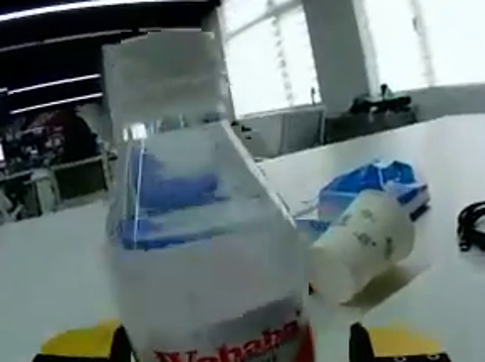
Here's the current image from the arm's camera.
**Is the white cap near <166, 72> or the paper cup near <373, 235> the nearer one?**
The white cap

